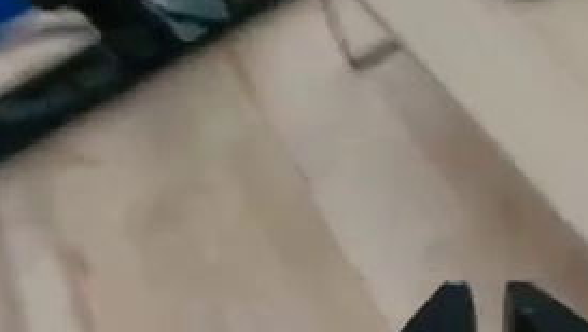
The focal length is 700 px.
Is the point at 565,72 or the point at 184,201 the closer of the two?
the point at 565,72

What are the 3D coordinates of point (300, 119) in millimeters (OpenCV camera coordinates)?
(8, -39, 599)

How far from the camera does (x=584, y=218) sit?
303mm

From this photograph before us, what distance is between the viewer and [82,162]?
2.158ft

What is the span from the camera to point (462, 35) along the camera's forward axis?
393mm

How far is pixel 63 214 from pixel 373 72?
0.290 m

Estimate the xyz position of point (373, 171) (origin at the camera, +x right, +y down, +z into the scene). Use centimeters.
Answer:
(6.4, 0.4, 54.2)

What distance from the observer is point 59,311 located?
1.871 ft

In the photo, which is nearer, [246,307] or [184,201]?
[246,307]

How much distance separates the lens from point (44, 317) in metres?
0.573

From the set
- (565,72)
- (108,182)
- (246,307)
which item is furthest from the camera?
(108,182)

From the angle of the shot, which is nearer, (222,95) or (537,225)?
(537,225)

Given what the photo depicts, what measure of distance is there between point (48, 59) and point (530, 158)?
54.8 cm

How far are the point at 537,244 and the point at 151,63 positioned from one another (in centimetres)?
40.5

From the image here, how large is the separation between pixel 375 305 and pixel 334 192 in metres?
0.103

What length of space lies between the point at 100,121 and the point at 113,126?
16mm

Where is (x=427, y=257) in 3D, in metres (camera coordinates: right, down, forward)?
(0.095, 0.065, 0.485)

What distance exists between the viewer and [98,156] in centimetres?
65.5

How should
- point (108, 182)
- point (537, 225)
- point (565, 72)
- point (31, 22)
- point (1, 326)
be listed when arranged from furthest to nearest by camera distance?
point (31, 22), point (108, 182), point (1, 326), point (537, 225), point (565, 72)

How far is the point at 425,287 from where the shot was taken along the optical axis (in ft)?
1.547

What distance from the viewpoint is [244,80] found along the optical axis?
25.58 inches

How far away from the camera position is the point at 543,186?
32.0 centimetres

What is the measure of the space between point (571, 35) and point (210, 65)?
38.6 cm
